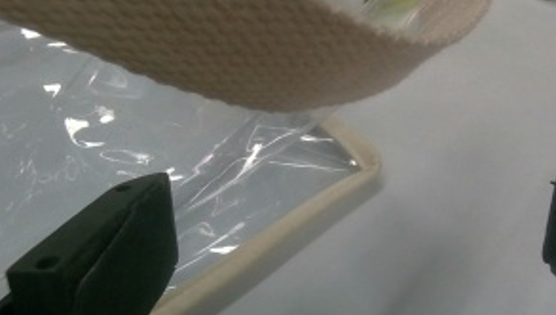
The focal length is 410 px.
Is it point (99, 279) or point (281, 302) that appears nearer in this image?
point (99, 279)

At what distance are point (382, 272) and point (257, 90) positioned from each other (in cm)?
11.4

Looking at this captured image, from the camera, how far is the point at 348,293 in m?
0.15

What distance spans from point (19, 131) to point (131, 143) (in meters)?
0.06

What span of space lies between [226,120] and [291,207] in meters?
0.07

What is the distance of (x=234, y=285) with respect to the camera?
5.90 inches

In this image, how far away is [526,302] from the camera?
0.14 m

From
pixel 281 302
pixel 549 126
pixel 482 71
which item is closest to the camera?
pixel 281 302

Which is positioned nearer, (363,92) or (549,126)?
(363,92)

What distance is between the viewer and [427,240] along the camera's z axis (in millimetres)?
164

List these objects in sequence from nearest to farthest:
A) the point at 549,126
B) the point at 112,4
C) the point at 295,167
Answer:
the point at 112,4
the point at 295,167
the point at 549,126

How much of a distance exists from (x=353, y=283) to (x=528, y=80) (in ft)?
0.59

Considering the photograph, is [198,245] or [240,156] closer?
[198,245]

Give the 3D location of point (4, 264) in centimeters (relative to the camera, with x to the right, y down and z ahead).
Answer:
(-10.1, 4.0, 16.3)

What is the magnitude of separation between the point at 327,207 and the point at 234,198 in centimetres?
4.1

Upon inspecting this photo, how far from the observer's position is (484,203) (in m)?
0.18

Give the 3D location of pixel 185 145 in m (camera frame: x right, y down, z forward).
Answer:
(-0.044, -0.006, 0.204)

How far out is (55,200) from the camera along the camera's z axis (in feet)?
0.60

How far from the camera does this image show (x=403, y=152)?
200mm

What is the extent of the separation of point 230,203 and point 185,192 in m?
0.02

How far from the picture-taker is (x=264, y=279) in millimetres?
155

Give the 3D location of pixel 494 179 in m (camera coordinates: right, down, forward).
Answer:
(0.103, 0.010, 0.186)

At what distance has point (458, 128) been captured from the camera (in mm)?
211
